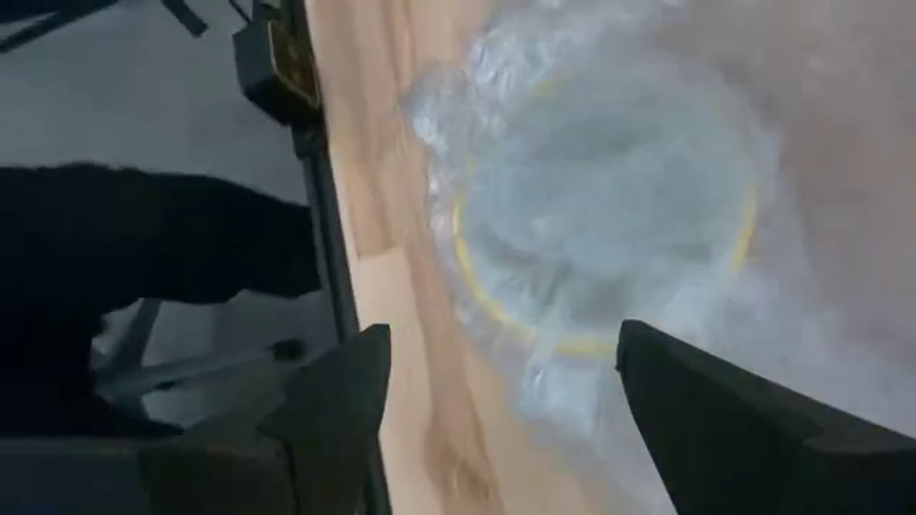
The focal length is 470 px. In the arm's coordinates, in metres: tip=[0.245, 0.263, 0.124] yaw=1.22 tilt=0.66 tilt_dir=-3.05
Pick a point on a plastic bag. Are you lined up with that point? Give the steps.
Plastic bag: pixel (616, 122)
Spot straight below the gripper: (568, 357)
Error right in the image ≈ 0.033 m
Error up in the image ≈ 0.126 m
Image right, in the arm's axes = (cos(yaw), sin(yaw)) = (cos(1.22), sin(1.22)) = (0.344, 0.939)
Image up, in the arm's axes = (-sin(yaw), cos(yaw)) = (-0.939, 0.344)
Move = error right * image right + error up * image up = 0.033 * (0.344, 0.939) + 0.126 * (-0.939, 0.344) = (-0.107, 0.074) m
Goal = tip + move = (0.245, 0.263) + (-0.107, 0.074) = (0.138, 0.337) m
Distance to move = sqrt((-0.107)^2 + 0.074^2) = 0.130 m
Lined up (within 0.02 m)? 0.130 >= 0.02, so no
